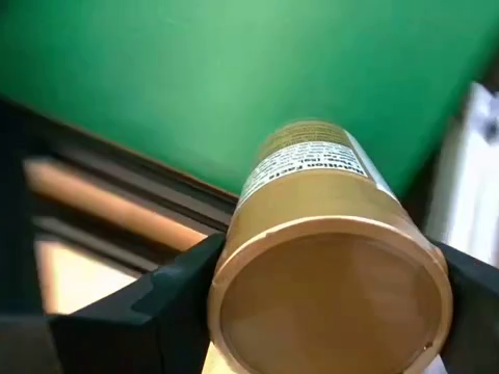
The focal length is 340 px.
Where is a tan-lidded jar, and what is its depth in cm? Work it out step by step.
Location: (331, 296)
Edge pixels: (226, 247), (435, 247)
Apparent span = 435 − 226 = 209 px
Physical span ≈ 4.6 cm
Distance = focal length × physical span ÷ apparent span = 340 × 4.6 ÷ 209 = 7.5 cm
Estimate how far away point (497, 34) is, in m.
0.15
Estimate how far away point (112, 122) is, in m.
0.20
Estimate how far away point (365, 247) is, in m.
0.07
